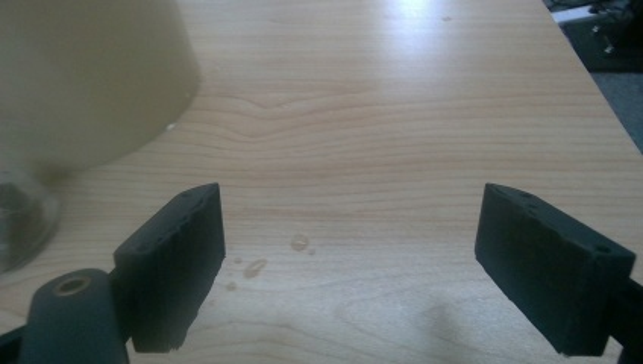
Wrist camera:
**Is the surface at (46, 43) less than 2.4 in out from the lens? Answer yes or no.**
No

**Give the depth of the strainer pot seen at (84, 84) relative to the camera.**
6.2 in

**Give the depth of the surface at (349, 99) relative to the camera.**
8.6 in

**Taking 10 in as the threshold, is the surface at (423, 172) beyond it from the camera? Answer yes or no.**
No

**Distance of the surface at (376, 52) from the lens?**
9.6 in

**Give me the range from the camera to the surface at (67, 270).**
6.4 in

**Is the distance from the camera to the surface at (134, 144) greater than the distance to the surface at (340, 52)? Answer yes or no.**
No

